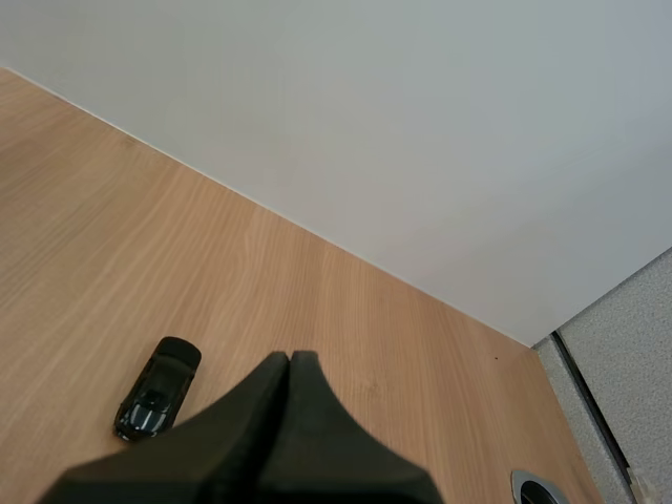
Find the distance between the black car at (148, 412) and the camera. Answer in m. About 0.208 m.
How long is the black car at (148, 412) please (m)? My estimate is 0.061 m.
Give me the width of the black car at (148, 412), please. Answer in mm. My estimate is 26 mm.
